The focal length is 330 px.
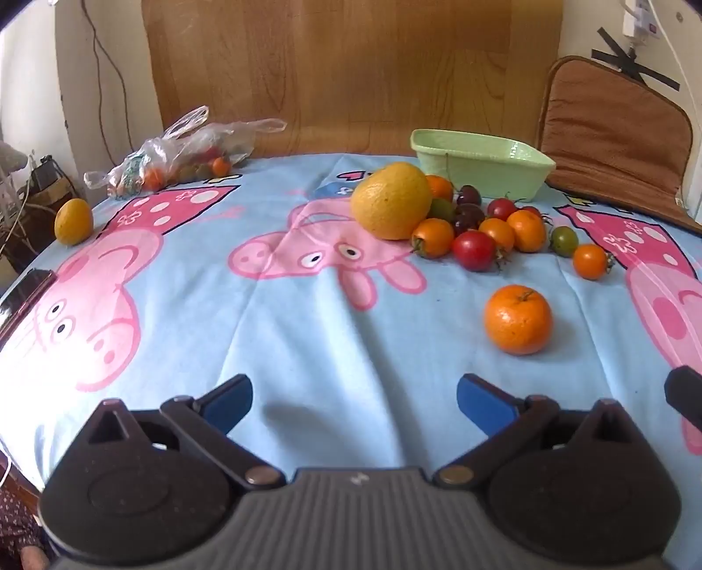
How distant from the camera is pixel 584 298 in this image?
0.204m

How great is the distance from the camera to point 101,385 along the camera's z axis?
0.523ft

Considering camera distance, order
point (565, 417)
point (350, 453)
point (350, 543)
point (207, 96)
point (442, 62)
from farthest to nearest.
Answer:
point (207, 96) → point (442, 62) → point (350, 453) → point (565, 417) → point (350, 543)

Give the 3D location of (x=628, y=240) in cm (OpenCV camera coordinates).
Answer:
(30.5, -7.0, 27.4)

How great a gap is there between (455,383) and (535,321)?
0.178 feet

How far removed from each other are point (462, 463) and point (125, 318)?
0.249m

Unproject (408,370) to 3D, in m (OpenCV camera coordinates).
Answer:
(0.026, 0.037, 0.169)

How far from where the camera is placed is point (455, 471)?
61mm

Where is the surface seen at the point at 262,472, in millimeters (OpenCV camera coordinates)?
(-21, 36, 60)

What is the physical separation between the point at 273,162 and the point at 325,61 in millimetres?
202

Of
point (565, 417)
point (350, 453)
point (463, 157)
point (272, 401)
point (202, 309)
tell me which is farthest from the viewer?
point (463, 157)

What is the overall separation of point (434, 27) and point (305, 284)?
462mm

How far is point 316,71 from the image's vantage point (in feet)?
1.486

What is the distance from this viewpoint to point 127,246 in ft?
0.948

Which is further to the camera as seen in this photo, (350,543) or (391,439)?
(391,439)

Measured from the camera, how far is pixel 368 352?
0.587 ft

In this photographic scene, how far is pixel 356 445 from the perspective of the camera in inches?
5.46

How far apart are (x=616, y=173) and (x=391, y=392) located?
2.006 ft

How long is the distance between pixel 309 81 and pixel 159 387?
530 mm

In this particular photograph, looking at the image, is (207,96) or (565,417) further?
(207,96)

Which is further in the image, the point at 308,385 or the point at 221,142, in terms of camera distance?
the point at 221,142

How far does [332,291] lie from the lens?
0.694ft

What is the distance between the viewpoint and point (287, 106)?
1.665 ft
